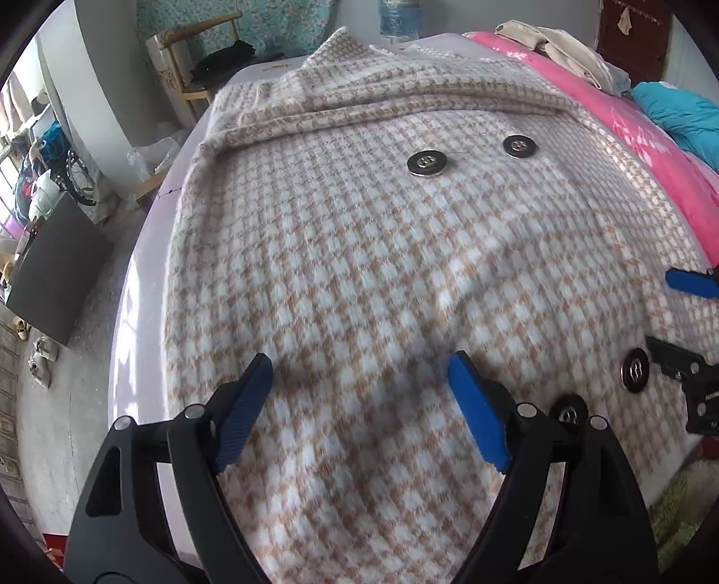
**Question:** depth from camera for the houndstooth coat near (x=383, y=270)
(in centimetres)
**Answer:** 13.4

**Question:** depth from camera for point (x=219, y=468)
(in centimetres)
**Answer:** 5.7

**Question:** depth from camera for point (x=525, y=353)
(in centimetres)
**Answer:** 10.1

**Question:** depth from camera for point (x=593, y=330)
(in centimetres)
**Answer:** 9.8

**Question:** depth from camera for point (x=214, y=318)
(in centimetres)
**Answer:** 12.7

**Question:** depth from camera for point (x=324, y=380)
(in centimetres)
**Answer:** 11.1

